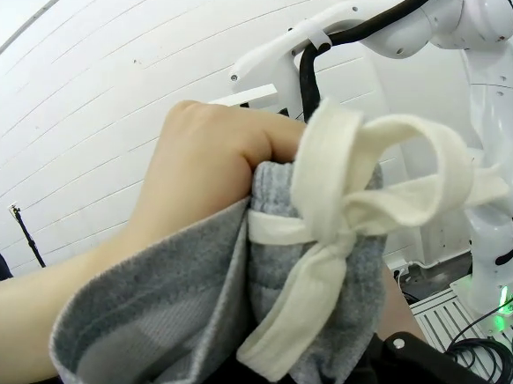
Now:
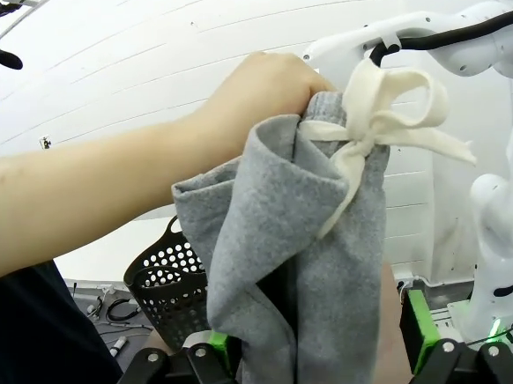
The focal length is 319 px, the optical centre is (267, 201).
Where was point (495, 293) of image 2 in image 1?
[497, 263]
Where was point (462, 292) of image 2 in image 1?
[459, 265]
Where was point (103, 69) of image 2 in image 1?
[56, 125]
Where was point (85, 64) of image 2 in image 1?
[37, 124]
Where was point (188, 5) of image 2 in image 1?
[127, 44]
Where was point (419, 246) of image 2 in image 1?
[405, 231]
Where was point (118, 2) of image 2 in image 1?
[58, 54]
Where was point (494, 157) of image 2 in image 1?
[459, 127]
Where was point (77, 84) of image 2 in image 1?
[33, 145]
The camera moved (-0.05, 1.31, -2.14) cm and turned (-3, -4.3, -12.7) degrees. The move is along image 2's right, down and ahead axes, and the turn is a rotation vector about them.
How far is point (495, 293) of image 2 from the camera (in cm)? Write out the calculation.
Match in image 1: (497, 263)
Lens distortion: too large to triangulate
Estimated depth ≈ 55.2 cm
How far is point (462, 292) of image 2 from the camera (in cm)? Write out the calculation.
Match in image 1: (459, 265)
Lens distortion: too large to triangulate
Estimated depth ≈ 161.4 cm
